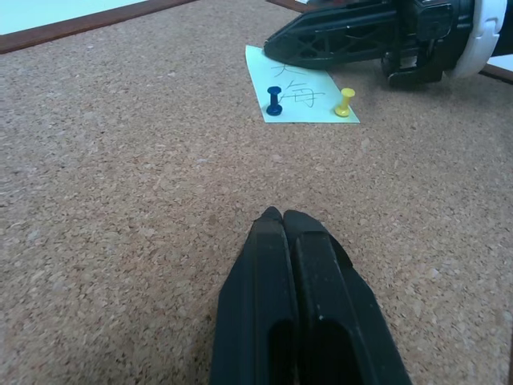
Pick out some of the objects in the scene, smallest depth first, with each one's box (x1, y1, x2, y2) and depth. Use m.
- blue push pin: [266, 87, 282, 116]; 0.159 m
- yellow push pin: [334, 88, 355, 117]; 0.165 m
- light green paper note: [245, 46, 360, 124]; 0.176 m

